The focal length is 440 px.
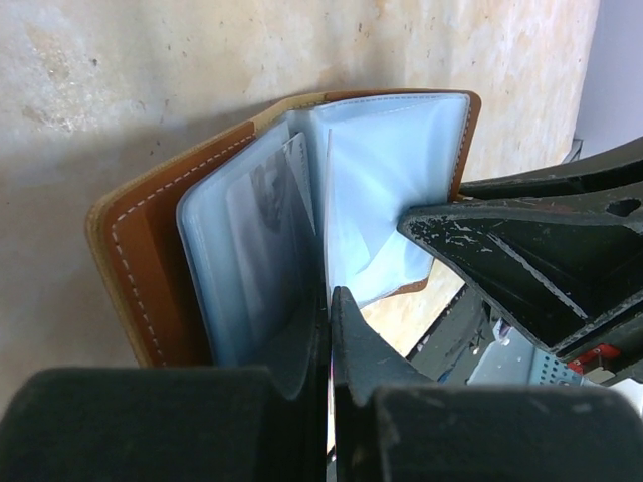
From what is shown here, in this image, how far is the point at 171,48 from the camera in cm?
10.5

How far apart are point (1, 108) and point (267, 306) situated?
0.225 ft

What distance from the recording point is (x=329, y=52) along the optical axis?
151 millimetres

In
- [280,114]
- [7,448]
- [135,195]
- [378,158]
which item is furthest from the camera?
[378,158]

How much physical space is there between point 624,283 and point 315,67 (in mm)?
131

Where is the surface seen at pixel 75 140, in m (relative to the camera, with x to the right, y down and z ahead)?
(-0.053, -0.022, 0.093)

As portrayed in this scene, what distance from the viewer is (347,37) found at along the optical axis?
15.7 cm

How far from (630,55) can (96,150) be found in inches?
27.33

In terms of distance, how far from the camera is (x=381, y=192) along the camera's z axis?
160mm

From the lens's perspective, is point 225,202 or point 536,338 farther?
point 536,338

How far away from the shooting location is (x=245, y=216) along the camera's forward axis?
0.099m

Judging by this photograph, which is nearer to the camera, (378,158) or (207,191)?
(207,191)

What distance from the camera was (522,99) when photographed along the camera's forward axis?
0.357 meters

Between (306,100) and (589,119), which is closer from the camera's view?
(306,100)

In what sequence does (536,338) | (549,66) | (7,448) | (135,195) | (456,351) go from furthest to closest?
1. (549,66)
2. (456,351)
3. (536,338)
4. (135,195)
5. (7,448)

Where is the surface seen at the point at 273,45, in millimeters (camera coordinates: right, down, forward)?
(-14, -59, 131)

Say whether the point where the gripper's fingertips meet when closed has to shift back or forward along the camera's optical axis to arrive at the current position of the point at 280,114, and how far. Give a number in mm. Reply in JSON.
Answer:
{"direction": "back", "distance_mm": 19}

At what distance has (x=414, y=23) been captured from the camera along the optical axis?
19.1cm

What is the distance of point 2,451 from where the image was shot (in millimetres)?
31

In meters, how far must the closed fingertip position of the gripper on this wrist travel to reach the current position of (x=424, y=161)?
0.064

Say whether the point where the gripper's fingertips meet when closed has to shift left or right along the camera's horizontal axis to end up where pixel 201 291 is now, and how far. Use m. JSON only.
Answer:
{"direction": "left", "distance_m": 0.027}

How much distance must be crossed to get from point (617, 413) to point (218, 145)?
0.303ft

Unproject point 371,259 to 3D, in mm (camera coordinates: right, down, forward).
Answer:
(20, 8, 178)

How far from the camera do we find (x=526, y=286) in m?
0.172

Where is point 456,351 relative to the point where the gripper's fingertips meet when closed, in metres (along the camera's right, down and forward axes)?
(0.111, 0.074, 0.215)

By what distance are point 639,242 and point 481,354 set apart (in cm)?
30.5

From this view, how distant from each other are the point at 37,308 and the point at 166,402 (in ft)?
0.266
